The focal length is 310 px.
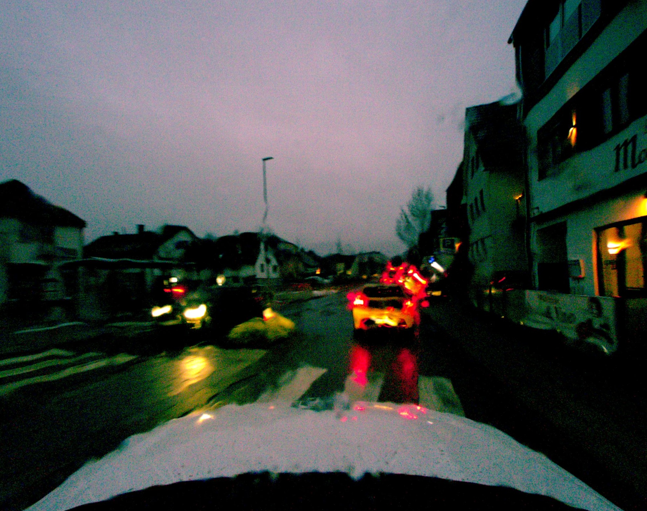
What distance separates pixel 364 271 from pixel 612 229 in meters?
70.0

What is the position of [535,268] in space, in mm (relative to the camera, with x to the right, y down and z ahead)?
(7736, 491, 11827)

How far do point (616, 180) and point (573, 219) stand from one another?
6.07ft

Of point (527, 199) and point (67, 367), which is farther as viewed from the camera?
point (527, 199)

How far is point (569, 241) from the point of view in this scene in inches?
383

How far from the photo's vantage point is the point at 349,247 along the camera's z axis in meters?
48.8

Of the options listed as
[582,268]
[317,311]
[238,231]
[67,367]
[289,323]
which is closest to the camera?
[67,367]

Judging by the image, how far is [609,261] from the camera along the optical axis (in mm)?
8404

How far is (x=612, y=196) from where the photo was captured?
315 inches

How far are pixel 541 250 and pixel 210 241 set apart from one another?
1992 inches

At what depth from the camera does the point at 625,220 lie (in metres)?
7.65

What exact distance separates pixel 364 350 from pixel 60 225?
25.5 m

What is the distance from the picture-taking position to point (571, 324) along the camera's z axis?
5.63 meters

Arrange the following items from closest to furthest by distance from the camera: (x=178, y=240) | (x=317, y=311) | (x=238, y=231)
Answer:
(x=317, y=311), (x=178, y=240), (x=238, y=231)

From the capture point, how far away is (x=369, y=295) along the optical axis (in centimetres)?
857

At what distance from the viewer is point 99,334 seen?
8562 millimetres

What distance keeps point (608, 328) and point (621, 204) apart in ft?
15.1

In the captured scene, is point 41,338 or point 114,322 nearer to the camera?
point 41,338

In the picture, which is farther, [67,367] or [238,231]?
[238,231]

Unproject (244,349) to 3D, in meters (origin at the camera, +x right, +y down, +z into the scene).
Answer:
(-1.67, 1.96, 6.36)

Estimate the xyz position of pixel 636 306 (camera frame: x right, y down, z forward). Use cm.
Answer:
(438, 73, 454)

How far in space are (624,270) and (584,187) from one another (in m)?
2.49

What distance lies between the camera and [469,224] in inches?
958
